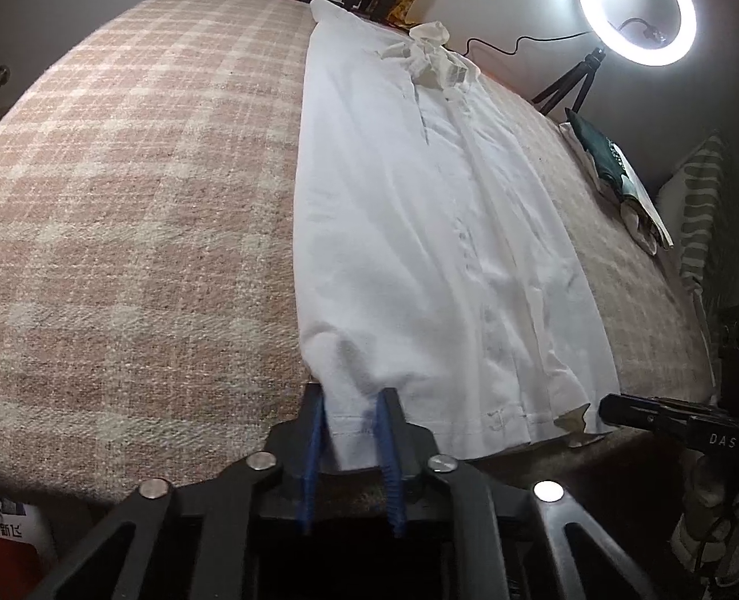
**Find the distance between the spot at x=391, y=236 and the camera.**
17 centimetres or so.

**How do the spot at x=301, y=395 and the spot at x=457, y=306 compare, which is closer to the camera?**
The spot at x=301, y=395, by the look of it.

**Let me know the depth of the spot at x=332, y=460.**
Looks like 11 centimetres.

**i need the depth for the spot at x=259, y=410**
Approximately 11 centimetres.

